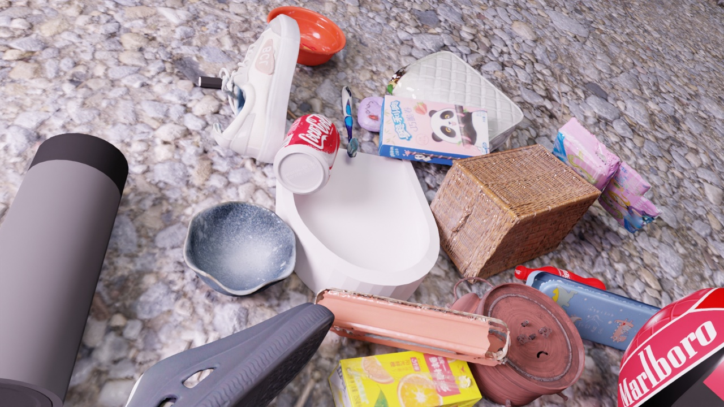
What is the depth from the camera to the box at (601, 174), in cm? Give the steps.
Edges: (559, 128), (652, 221)
Actual size parallel to the image plane ≈ 18.4 cm
Size in pixels = √((652 − 559)² + (221 − 128)²) = 132 px
Focal length ≈ 520 px
Distance = focal length × actual size / size in pixels = 520 × 18.4 / 132 = 72.5 cm
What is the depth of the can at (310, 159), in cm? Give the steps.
Edges: (327, 118), (289, 190)
Actual size parallel to the image plane ≈ 9.6 cm
Size in pixels = √((327 − 289)² + (190 − 118)²) = 81 px
Distance = focal length × actual size / size in pixels = 520 × 9.6 / 81 = 61.6 cm
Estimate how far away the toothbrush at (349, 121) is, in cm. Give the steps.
Edges: (346, 86), (353, 157)
Actual size parallel to the image plane ≈ 10.5 cm
Size in pixels = √((353 − 346)² + (157 − 86)²) = 71 px
Distance = focal length × actual size / size in pixels = 520 × 10.5 / 71 = 76.9 cm
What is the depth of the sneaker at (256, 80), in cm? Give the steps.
Edges: (282, 14), (257, 160)
Actual size parallel to the image plane ≈ 19.4 cm
Size in pixels = √((282 − 257)² + (160 − 14)²) = 148 px
Distance = focal length × actual size / size in pixels = 520 × 19.4 / 148 = 68.2 cm
